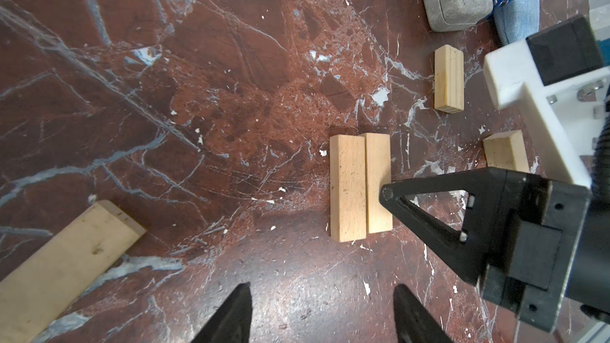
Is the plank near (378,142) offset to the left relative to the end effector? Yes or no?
no

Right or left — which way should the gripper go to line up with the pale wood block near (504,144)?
right

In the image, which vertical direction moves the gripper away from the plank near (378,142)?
down

